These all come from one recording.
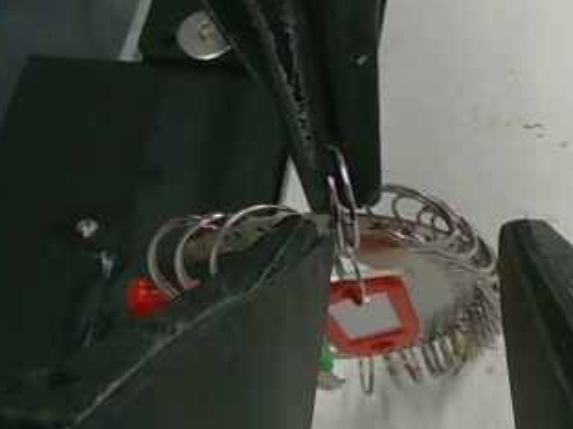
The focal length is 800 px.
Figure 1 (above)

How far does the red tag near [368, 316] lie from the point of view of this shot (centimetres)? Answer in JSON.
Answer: {"value_cm": 19.4}
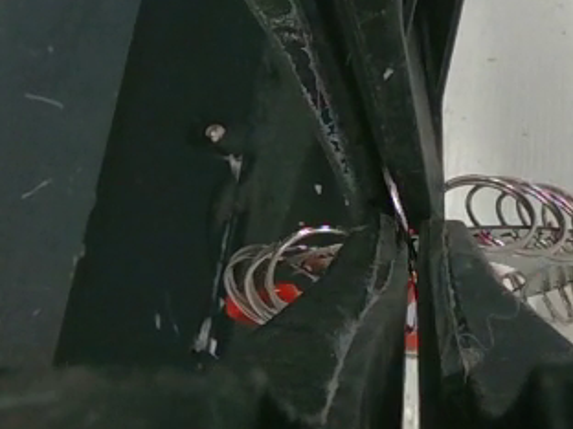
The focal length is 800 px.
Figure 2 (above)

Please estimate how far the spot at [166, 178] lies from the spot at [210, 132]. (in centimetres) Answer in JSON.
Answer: {"value_cm": 2.9}
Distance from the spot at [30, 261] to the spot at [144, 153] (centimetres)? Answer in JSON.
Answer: {"value_cm": 7.2}
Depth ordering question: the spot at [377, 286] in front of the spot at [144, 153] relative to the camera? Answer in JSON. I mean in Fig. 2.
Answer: {"value": true}
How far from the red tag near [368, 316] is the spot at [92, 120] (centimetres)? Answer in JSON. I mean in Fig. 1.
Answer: {"value_cm": 23.3}
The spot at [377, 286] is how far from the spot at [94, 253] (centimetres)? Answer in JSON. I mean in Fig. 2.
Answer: {"value_cm": 29.0}
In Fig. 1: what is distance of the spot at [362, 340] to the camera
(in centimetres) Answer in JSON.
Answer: {"value_cm": 20.1}
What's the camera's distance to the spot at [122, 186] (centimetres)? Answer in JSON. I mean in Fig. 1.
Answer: {"value_cm": 37.2}
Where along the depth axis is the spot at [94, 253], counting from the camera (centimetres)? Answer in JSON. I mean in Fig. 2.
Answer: {"value_cm": 38.7}
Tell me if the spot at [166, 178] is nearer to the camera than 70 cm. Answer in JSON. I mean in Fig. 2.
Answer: {"value": true}
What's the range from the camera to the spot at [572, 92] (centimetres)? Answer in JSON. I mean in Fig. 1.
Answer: {"value_cm": 35.7}
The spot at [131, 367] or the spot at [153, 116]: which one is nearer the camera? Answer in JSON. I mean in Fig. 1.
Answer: {"value": "spot at [131, 367]"}
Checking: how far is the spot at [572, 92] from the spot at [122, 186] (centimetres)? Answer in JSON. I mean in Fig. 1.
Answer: {"value_cm": 21.0}
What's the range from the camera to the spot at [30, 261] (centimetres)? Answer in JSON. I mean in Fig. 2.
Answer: {"value_cm": 39.9}
